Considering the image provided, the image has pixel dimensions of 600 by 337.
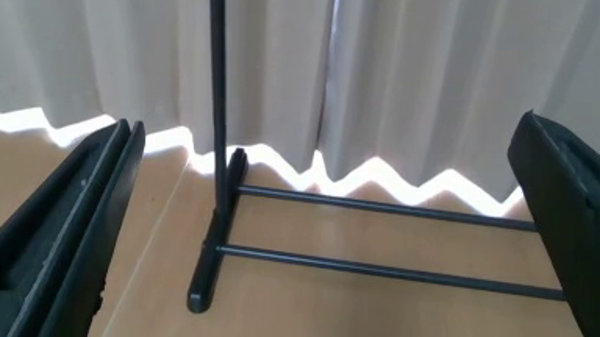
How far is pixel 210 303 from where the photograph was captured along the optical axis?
0.878 metres

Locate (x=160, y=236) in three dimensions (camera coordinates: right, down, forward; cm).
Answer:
(-26.9, 12.9, 97.8)

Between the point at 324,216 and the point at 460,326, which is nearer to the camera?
the point at 460,326

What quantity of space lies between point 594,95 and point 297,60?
54.6 cm

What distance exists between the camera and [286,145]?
3.603 feet

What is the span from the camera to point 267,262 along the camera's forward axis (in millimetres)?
950

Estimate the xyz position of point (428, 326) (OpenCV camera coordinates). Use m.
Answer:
(0.216, 0.267, 0.874)

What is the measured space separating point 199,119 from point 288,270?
14.99 inches

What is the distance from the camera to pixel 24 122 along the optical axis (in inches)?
46.23

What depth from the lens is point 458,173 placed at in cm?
109.5

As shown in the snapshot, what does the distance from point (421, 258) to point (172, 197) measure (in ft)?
1.678

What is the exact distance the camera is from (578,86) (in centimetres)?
93.4

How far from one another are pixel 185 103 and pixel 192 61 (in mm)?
125

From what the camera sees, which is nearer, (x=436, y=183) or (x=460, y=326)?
(x=460, y=326)

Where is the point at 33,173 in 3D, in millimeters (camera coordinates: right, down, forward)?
(-572, 11, 1081)

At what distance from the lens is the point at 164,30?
0.988 meters

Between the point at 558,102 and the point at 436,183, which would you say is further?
the point at 436,183

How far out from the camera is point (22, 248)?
0.469 ft

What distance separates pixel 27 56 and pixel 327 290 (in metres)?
0.764

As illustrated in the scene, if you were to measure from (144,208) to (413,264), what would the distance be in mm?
540

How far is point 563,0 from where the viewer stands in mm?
807
